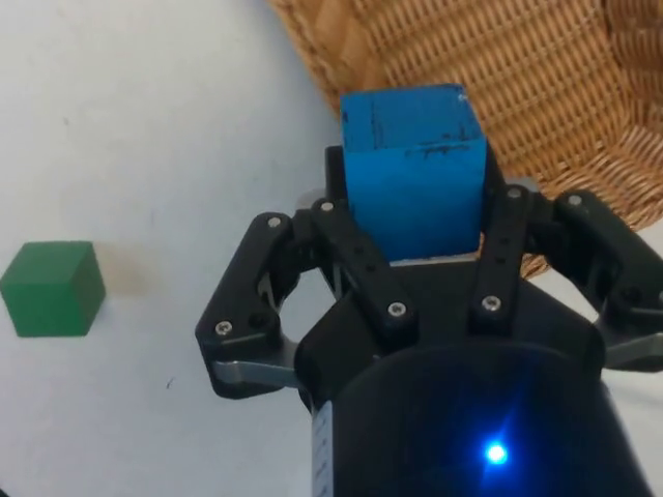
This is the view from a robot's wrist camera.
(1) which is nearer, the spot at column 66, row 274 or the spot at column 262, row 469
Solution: spot at column 66, row 274
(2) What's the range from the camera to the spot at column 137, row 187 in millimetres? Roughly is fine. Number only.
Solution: 441
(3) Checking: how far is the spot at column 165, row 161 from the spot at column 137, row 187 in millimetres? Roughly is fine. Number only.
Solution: 31
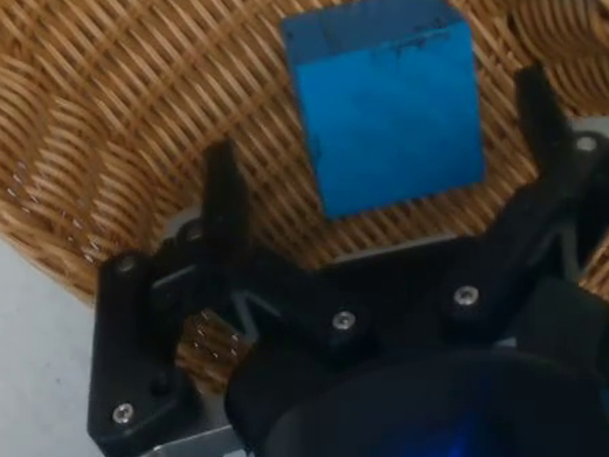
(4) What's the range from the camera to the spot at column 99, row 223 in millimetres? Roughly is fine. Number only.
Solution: 272
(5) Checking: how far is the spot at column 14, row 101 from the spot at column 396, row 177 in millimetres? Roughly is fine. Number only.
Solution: 124
